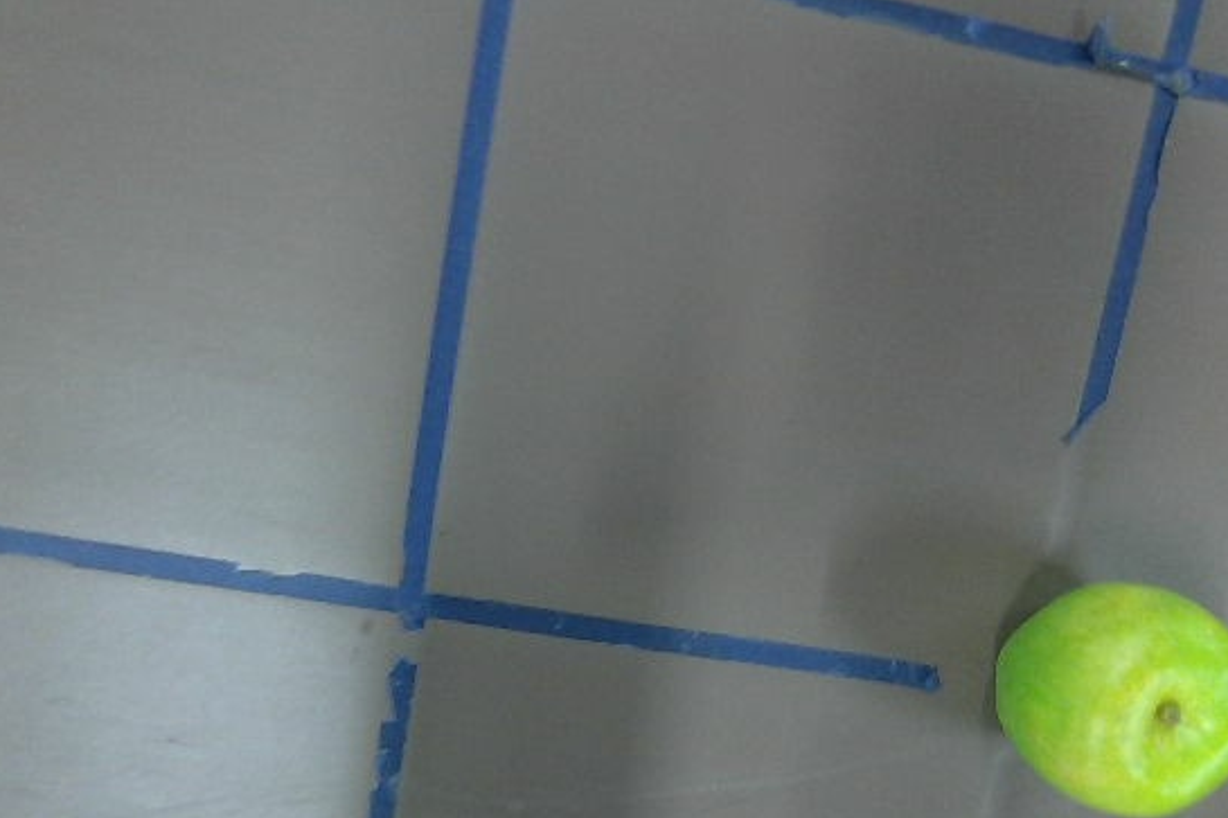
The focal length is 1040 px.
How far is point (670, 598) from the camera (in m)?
0.390
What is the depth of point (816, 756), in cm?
40.5
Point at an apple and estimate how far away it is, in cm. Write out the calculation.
Location: (1129, 692)
Opposite edges: (1035, 769), (1224, 627)
Apparent size = √((1224 − 1035)² + (769 − 627)²) = 236 px
Real size ≈ 7.9 cm
Depth = focal length × real size / apparent size = 1040 × 7.9 / 236 = 34.8 cm
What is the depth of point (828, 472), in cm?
38.9
